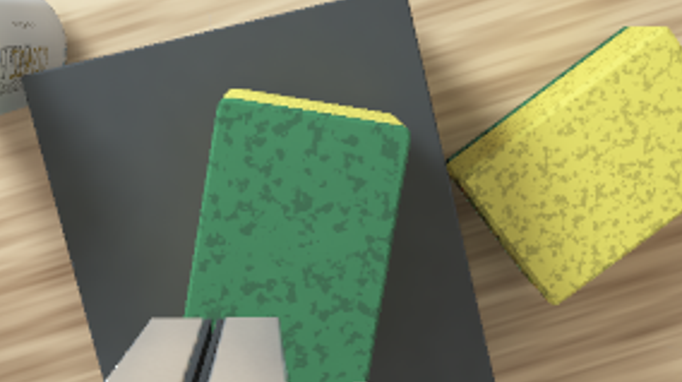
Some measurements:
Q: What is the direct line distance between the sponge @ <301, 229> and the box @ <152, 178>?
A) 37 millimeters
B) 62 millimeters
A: B
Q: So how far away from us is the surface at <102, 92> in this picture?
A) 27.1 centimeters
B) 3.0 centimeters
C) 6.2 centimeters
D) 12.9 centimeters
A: A
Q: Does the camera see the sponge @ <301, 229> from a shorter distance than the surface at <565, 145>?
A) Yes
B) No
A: A
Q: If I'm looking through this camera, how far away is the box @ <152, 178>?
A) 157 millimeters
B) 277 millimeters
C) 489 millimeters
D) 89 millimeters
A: B
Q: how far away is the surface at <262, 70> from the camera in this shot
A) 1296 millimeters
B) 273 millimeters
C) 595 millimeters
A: B
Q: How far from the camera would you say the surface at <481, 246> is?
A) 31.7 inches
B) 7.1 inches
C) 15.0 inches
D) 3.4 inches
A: C
